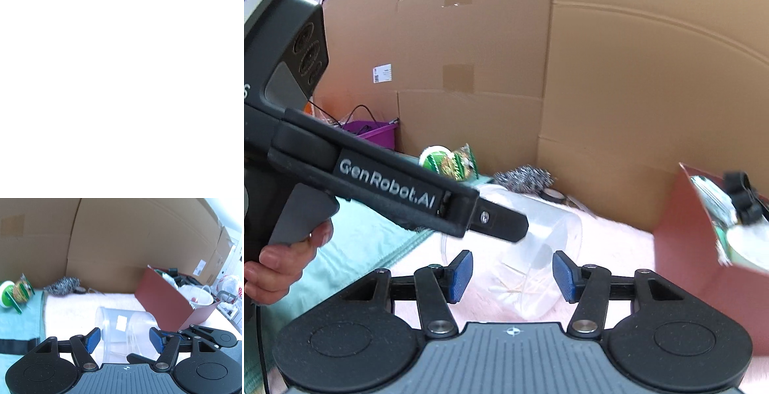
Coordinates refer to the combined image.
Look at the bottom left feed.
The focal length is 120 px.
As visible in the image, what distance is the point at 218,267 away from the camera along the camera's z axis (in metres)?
0.67

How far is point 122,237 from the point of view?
315mm

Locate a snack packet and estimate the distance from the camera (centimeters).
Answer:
[23,291], 21.5 centimeters

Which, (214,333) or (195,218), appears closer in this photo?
(214,333)

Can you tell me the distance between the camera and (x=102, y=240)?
11.92 inches

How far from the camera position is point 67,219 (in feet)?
0.76

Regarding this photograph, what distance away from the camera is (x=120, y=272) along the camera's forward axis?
386mm

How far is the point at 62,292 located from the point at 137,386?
0.975ft

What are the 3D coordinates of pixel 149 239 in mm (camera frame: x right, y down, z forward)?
(87, -177, 349)

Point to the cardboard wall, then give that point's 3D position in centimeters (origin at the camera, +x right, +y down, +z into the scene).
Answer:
(121,238), at (0.0, -16.0, 31.7)

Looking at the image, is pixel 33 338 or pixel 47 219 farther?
pixel 47 219

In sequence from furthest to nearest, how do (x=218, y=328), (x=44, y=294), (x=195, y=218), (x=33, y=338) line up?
(x=218, y=328) → (x=195, y=218) → (x=44, y=294) → (x=33, y=338)

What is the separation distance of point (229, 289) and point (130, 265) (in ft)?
2.73

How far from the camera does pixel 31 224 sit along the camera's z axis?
0.20 metres

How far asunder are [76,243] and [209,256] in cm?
64.7

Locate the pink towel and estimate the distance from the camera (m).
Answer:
(74, 307), 0.277 m

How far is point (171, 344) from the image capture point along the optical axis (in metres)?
0.08

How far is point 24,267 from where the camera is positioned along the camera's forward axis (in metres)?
0.25

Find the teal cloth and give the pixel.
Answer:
[13, 324]

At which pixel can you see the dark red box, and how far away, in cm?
[167,301], 30.6 cm

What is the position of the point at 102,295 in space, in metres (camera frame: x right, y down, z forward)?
(-0.054, -0.003, 0.357)

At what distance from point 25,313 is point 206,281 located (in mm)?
956

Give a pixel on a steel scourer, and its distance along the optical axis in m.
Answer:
(63, 286), 0.292 m
